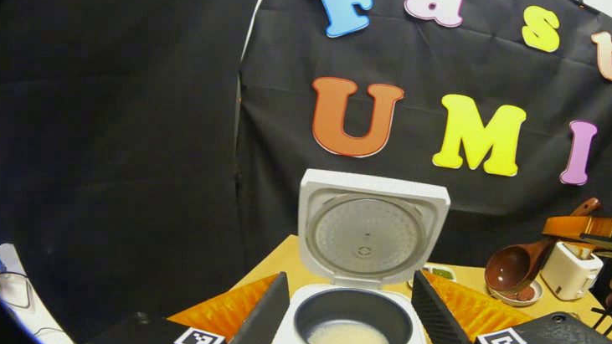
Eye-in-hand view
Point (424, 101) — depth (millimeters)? 819 mm.
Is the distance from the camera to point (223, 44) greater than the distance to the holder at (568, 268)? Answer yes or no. yes
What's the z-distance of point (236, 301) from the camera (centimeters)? That's 11.4 cm.
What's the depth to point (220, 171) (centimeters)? Approximately 95.3 cm.
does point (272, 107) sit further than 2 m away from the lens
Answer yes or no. no
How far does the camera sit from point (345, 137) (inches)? Maybe 36.1 in.
